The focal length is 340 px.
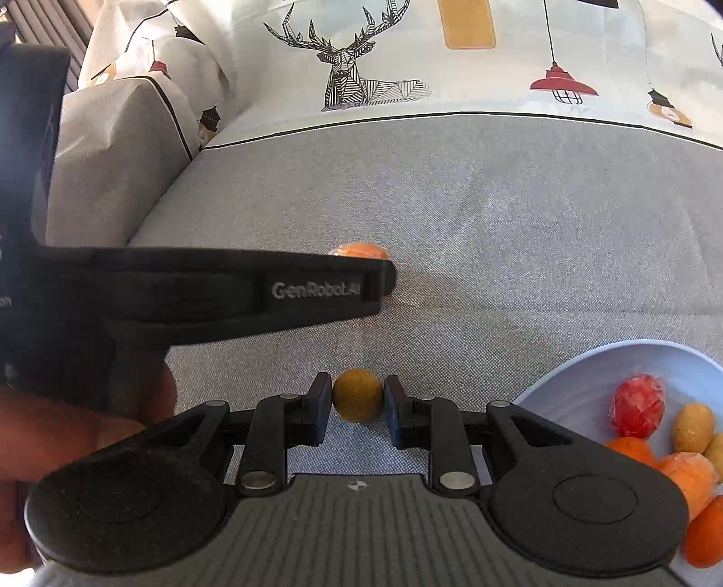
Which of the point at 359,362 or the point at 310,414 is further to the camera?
the point at 359,362

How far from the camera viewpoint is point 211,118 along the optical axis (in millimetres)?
393

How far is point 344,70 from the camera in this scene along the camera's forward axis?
1.115 feet

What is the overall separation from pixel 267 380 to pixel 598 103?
1.319 feet

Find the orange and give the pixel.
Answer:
(359, 249)

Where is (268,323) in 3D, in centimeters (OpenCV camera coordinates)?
(-2.8, 0.6, 10.2)

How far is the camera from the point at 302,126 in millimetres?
336

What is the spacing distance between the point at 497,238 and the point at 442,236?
3.7 cm

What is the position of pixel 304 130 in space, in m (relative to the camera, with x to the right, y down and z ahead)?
(-0.059, -0.188, 0.331)

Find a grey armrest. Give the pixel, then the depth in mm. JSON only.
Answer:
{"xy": [113, 167], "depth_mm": 248}

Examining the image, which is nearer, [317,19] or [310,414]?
[310,414]

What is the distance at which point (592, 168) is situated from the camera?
20.6 centimetres

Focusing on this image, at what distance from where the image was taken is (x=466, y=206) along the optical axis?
22.1 cm

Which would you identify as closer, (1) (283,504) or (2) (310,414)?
(1) (283,504)

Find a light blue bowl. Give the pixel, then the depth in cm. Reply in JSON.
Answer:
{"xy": [579, 384], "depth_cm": 12.7}

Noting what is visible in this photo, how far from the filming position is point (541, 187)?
21.1 centimetres

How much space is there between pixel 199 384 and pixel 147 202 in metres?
0.24

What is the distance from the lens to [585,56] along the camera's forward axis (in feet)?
0.81

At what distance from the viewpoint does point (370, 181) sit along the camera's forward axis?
259 millimetres

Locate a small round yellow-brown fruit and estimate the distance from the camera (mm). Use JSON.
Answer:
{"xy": [358, 395], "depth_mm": 133}

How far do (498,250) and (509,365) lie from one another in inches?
2.97
